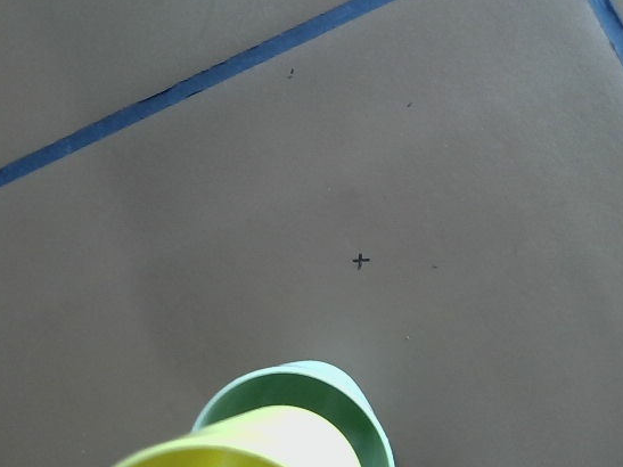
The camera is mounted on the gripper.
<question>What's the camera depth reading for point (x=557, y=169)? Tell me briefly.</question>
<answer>Close to 26.3 centimetres.</answer>
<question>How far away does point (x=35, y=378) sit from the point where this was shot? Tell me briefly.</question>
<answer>About 28.3 centimetres from the camera.</answer>
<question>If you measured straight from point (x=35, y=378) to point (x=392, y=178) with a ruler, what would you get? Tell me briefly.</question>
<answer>21.8 centimetres</answer>
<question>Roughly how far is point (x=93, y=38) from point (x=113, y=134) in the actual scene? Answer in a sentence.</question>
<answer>I'd say 5.6 centimetres.</answer>
